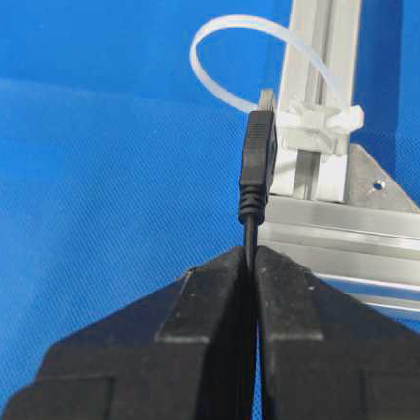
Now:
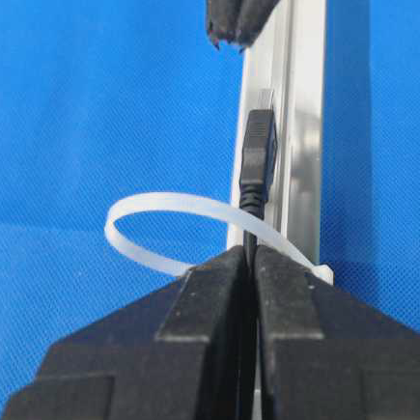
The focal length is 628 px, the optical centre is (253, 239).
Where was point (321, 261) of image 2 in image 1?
[353, 132]
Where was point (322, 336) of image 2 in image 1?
on the gripper
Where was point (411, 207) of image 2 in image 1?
out of view
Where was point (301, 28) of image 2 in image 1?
out of view
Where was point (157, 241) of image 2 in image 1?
[218, 111]
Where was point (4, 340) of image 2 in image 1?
[92, 175]
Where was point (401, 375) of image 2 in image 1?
on the gripper
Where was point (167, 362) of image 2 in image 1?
on the gripper
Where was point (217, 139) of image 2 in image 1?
[271, 39]
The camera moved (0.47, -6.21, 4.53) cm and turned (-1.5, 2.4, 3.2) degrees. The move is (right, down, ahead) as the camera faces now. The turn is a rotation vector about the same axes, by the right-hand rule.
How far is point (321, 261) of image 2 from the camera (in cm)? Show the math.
Match in image 1: (353, 132)
Lens distortion: small
With the camera's turn undone = (353, 132) rotated by (1.5, -2.4, -3.2) degrees = (320, 111)
Parallax in y = 111 - 261 = -150 px
Pixels from centre = 111 - 239 = -128 px
Depth = (focal length × move down - pixels from centre × move ahead) / parallax = (628 × (-6.21) - (-128) × 4.53) / (-150) = (-3899.88 - (-579.84)) / (-150) = -3320.04 / (-150) = 22.1 cm
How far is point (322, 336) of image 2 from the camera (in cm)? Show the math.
Match in image 1: it moves with the camera, so can't triangulate
Depth by eye ≈ 8.3 cm
